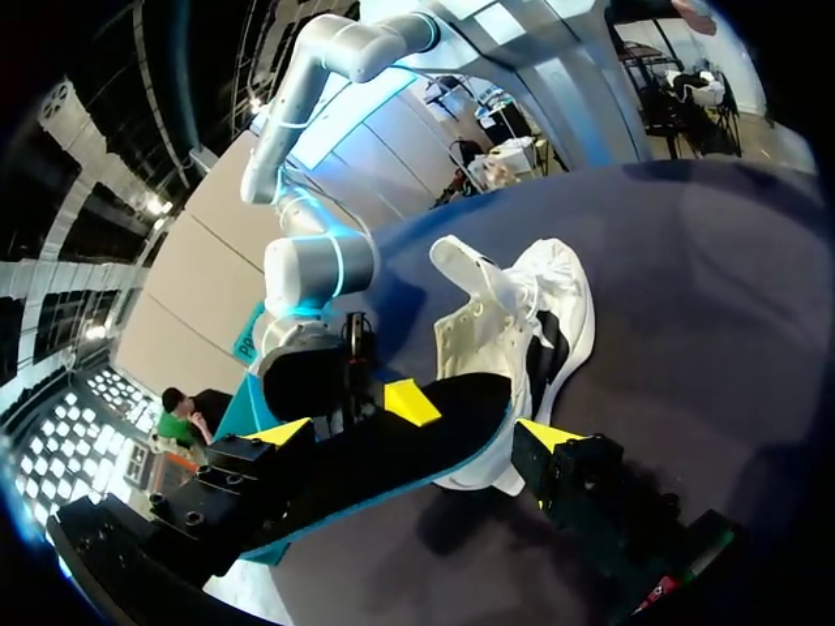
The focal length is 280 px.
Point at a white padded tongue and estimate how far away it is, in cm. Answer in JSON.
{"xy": [462, 264], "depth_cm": 21.2}
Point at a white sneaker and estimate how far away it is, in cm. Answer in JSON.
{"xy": [523, 329], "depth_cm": 20.0}
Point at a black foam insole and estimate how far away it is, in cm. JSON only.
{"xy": [384, 455], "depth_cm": 13.7}
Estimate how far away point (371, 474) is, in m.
0.121
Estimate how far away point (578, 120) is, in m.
0.481
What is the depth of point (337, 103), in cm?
143.3
